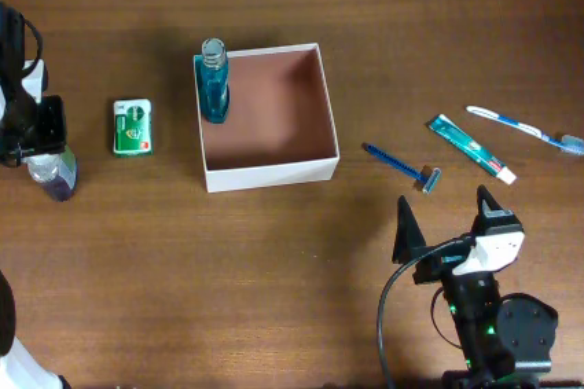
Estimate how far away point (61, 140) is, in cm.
75.6
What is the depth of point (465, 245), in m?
0.704
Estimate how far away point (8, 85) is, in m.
0.625
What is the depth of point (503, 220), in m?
0.729
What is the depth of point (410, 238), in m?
0.707
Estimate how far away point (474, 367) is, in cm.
67.2
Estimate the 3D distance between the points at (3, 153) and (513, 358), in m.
0.592
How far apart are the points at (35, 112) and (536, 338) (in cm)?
57.8
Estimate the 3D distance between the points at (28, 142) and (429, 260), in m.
0.483
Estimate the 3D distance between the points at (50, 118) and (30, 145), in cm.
4.0
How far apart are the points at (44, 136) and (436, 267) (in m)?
0.479
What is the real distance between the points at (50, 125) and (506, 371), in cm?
56.5
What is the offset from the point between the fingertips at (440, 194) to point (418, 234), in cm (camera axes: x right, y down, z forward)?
-4.5, 4.0, -6.0
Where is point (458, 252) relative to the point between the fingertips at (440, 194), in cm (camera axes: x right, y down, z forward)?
-0.4, 5.8, -7.2
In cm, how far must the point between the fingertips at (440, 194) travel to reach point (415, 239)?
9.4
